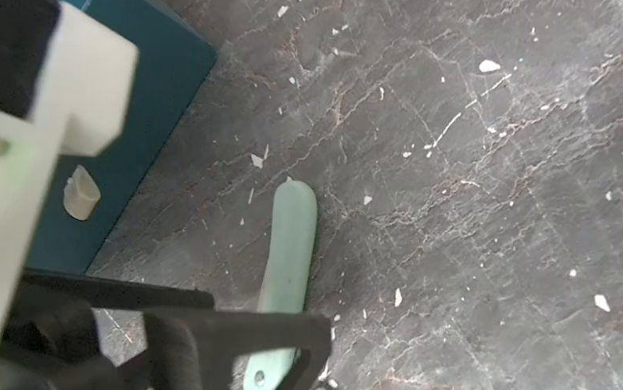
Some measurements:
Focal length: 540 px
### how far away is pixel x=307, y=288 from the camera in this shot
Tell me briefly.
The photo places pixel x=307, y=288 at a depth of 25.8 cm.

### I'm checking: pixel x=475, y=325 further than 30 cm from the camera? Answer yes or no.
no

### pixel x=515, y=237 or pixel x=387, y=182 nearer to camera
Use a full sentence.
Out of pixel x=515, y=237 and pixel x=387, y=182, closest to the camera is pixel x=515, y=237.

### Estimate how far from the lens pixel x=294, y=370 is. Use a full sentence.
In this image, the depth of pixel x=294, y=370 is roughly 17.2 cm.

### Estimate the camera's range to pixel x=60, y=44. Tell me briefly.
Pixel x=60, y=44 lies at roughly 13.8 cm from the camera.

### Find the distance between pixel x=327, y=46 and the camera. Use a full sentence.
Relative to the camera, pixel x=327, y=46 sits at a depth of 28.0 cm.

